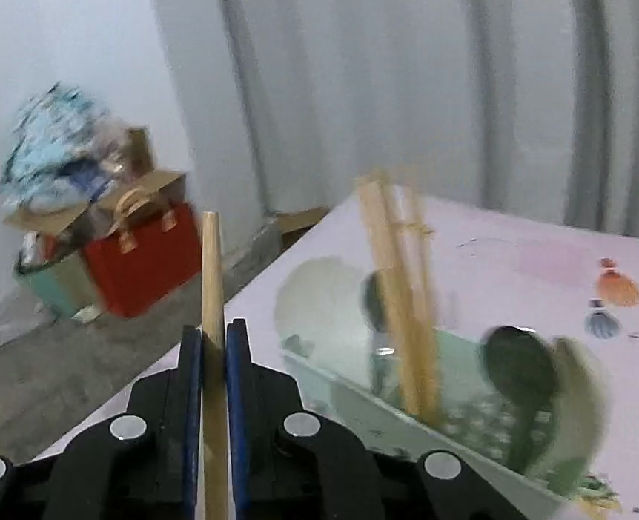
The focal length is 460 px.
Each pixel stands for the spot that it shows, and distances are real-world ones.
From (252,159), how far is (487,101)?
846 mm

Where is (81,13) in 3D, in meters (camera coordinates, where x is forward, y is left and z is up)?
(1.147, 0.710, 0.779)

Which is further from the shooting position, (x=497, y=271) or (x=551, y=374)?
(x=497, y=271)

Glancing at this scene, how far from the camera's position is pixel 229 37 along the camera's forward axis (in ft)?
4.45

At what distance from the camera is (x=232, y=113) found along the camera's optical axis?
1.46 metres

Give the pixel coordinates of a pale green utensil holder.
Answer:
[364, 391]

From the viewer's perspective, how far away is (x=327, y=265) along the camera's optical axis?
292 mm

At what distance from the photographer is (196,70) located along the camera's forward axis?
126.4 centimetres

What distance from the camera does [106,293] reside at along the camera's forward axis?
1303 millimetres

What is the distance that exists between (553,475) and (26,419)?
3.961 ft

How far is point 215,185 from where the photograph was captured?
145.4cm

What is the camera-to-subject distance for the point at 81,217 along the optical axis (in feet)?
4.05

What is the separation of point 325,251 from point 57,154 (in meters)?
1.03

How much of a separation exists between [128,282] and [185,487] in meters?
1.35

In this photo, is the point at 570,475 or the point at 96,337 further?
the point at 96,337

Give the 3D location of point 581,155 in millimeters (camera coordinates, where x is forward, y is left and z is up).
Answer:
(1038, -700, 248)

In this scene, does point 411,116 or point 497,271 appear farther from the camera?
point 411,116

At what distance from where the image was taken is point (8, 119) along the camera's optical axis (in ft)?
4.15
